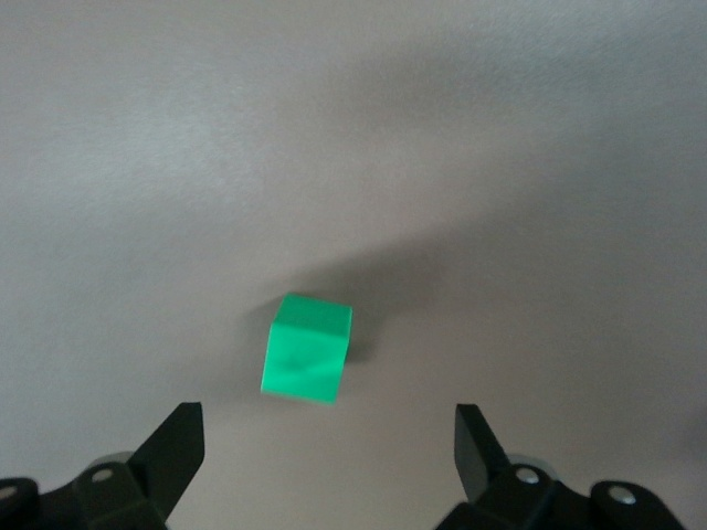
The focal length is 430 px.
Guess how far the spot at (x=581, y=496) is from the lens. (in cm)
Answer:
Its depth is about 10.4 cm.
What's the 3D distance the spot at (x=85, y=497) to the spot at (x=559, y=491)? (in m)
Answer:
It's about 0.110 m.
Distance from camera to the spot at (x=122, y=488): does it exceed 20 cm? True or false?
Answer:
False
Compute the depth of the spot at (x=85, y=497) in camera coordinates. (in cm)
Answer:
The camera is 9.6 cm from the spot at (x=85, y=497).
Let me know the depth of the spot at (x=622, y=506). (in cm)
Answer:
Roughly 9.2 cm from the viewpoint.
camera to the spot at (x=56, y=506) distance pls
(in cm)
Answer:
Roughly 10.0 cm from the viewpoint.
